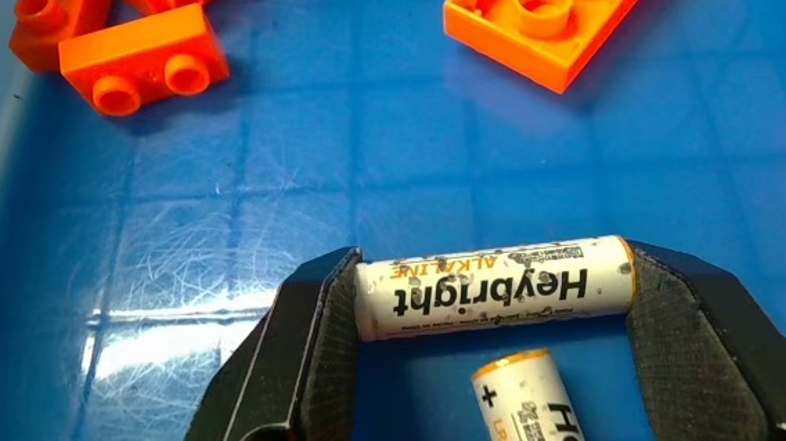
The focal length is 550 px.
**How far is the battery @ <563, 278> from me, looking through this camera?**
I'd say 3.7 inches.

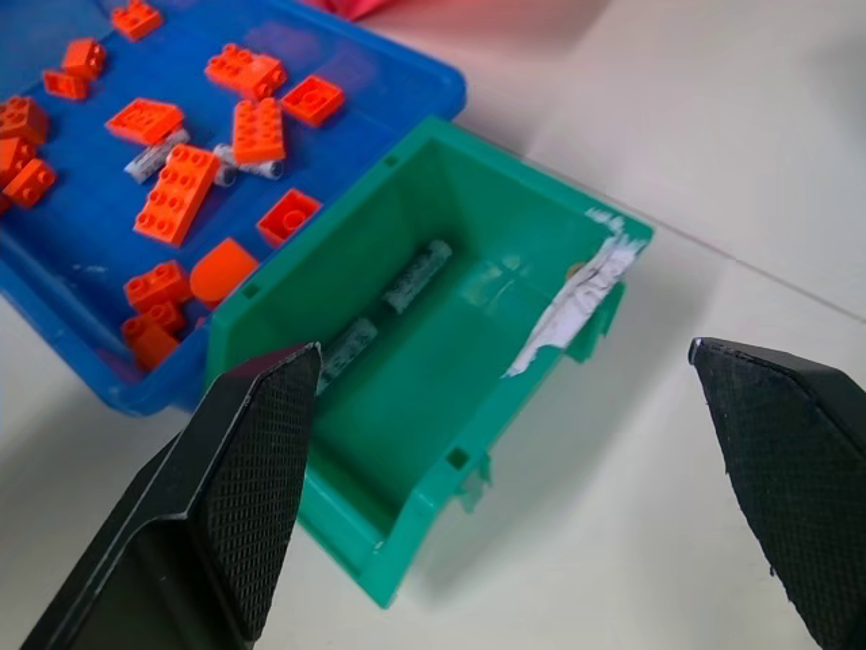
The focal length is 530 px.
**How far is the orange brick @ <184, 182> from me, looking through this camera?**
I'd say 12.9 inches.

